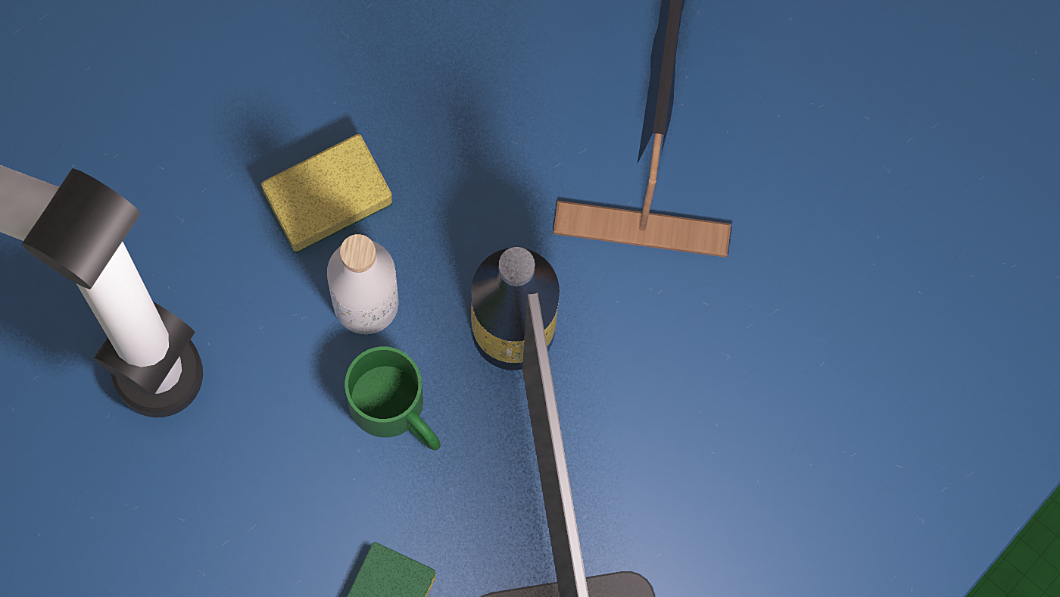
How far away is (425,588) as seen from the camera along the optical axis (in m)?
3.295

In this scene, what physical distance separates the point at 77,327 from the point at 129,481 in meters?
0.150

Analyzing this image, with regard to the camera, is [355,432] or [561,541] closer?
[561,541]

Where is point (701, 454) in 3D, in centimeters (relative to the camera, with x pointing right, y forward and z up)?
(15.5, 335.7, -14.2)

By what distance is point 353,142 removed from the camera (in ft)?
11.038

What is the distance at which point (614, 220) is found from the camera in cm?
338.4

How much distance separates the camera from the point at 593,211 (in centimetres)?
338.5

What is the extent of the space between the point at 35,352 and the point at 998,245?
885 millimetres

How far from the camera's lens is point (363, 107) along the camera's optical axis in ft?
11.196

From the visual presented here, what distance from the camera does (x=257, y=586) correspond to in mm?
3329

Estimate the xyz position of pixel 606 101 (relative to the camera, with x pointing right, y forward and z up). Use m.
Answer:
(0.071, 3.417, 0.182)

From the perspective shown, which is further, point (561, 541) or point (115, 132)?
point (115, 132)

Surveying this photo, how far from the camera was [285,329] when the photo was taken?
3373 mm

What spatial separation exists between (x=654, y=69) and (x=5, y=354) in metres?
0.645

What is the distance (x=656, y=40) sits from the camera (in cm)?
330.9

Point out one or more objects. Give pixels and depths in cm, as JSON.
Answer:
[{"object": "bottle", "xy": [508, 304], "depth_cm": 314.9}, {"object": "sponge", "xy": [327, 193], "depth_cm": 335.5}]

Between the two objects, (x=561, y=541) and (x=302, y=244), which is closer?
(x=561, y=541)

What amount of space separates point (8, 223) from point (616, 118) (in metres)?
0.816
